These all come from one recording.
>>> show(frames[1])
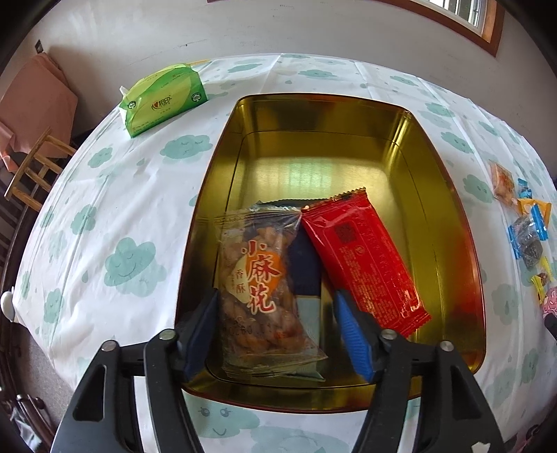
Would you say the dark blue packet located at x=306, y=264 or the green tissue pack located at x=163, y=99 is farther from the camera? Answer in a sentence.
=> Seen from the camera, of the dark blue packet located at x=306, y=264 and the green tissue pack located at x=163, y=99 the further one is the green tissue pack.
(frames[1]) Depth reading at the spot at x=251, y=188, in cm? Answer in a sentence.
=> The spot at x=251, y=188 sits 18.6 cm from the camera.
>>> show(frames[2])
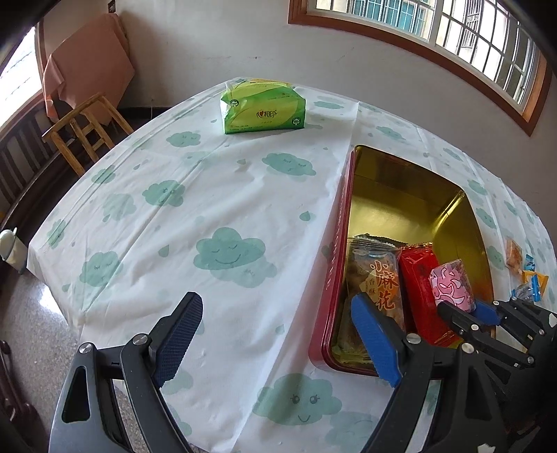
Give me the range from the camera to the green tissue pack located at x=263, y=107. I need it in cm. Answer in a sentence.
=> Relative to the camera, the green tissue pack located at x=263, y=107 sits at a depth of 29.0 cm.
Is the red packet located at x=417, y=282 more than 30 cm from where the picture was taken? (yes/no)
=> No.
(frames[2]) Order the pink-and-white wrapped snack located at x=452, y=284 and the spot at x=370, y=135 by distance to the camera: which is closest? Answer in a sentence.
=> Out of the pink-and-white wrapped snack located at x=452, y=284 and the spot at x=370, y=135, closest to the camera is the pink-and-white wrapped snack located at x=452, y=284.
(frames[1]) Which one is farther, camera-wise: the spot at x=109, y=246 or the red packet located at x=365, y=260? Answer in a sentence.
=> As for the spot at x=109, y=246 and the red packet located at x=365, y=260, the farther away is the spot at x=109, y=246.
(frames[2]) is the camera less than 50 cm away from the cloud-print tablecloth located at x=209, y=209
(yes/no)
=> Yes.
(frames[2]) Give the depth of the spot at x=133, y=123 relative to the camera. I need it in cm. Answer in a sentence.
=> The distance between the lens and the spot at x=133, y=123 is 157.6 cm.
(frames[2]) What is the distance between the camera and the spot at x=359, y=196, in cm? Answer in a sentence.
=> Measured from the camera, the spot at x=359, y=196 is 24.9 cm away.
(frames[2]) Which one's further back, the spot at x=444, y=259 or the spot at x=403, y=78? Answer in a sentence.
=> Looking at the spot at x=444, y=259 and the spot at x=403, y=78, the one further back is the spot at x=403, y=78.
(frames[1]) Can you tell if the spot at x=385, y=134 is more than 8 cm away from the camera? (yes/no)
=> Yes.
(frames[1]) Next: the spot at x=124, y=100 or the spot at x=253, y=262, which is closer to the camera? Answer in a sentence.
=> Between the spot at x=253, y=262 and the spot at x=124, y=100, the nearer to the camera turns out to be the spot at x=253, y=262.
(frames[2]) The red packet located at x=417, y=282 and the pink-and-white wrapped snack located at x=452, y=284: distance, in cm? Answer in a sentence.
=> From the red packet located at x=417, y=282 to the pink-and-white wrapped snack located at x=452, y=284 it is 3.5 cm.
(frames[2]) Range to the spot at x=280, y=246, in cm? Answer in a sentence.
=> Relative to the camera, the spot at x=280, y=246 sits at a depth of 20.4 cm.
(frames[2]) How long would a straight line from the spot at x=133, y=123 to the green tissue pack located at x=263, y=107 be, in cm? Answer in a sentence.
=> The vector from the spot at x=133, y=123 to the green tissue pack located at x=263, y=107 has a length of 213.6 cm.
